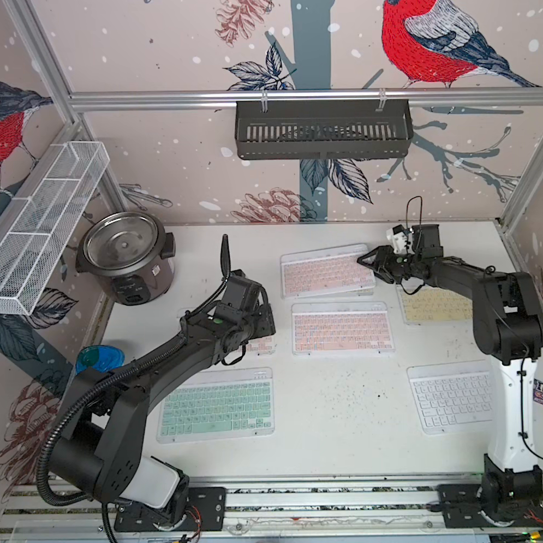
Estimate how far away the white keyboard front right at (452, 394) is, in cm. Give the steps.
Real size ~ 15.1 cm
Endpoints: (446, 361), (458, 428)
Size in pixels = sqrt((458 - 446)**2 + (428 - 361)**2) = 68 px
Focal length ~ 400 px
Distance = focal length * real size / size in pixels = 400 * 15.1 / 68 = 88.8 cm
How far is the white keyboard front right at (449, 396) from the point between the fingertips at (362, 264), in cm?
38.4
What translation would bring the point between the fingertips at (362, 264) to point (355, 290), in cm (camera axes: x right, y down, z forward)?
-2.0, 7.0, -1.4
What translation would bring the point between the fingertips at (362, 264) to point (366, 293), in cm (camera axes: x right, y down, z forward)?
1.0, 7.7, -1.1
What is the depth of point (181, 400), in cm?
88.1
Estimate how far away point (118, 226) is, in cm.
98.5
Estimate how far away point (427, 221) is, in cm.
127.7
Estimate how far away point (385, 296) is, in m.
1.063
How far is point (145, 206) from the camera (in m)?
1.228
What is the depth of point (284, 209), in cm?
125.1
